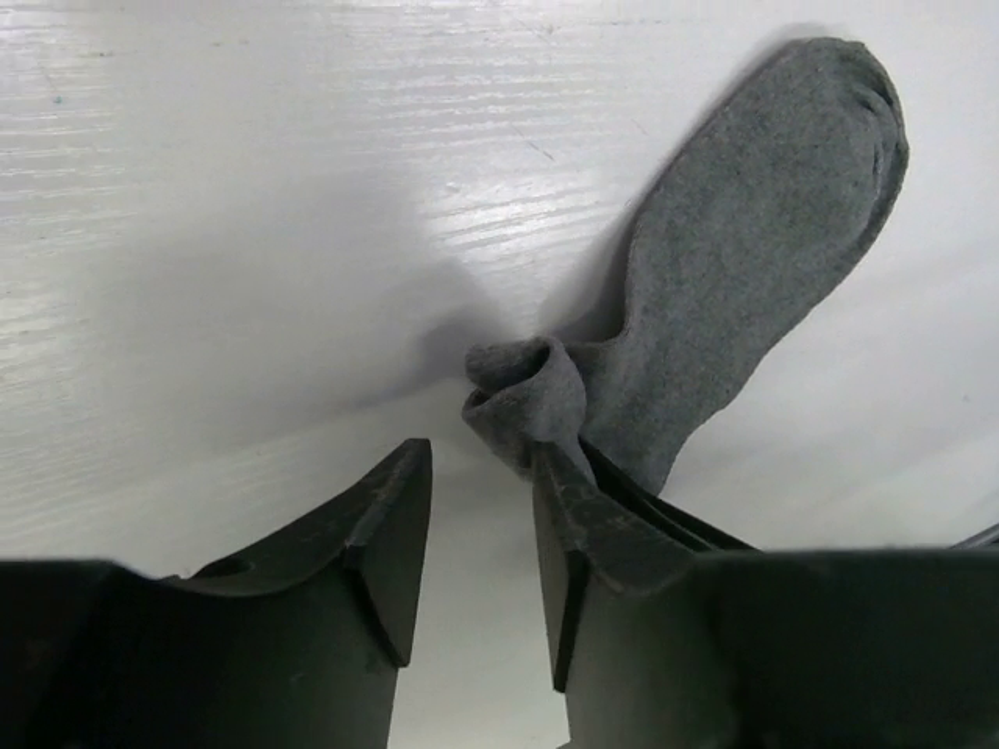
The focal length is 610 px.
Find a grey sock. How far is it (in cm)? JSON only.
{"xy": [775, 198], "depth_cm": 18.8}
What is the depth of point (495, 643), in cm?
24.5
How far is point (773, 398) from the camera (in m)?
0.244
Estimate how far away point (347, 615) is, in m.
0.084
